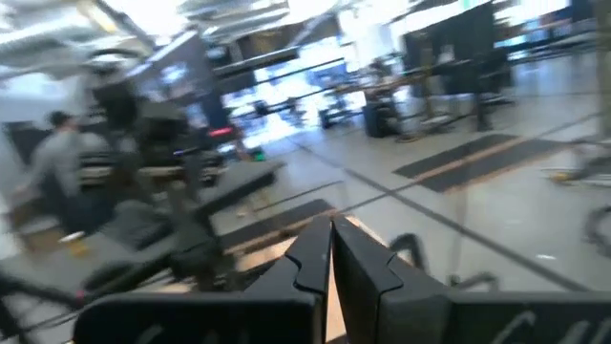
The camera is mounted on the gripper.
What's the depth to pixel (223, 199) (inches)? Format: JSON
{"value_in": 39.3}
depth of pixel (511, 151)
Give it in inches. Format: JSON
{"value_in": 123.3}
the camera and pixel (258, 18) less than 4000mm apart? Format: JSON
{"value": false}
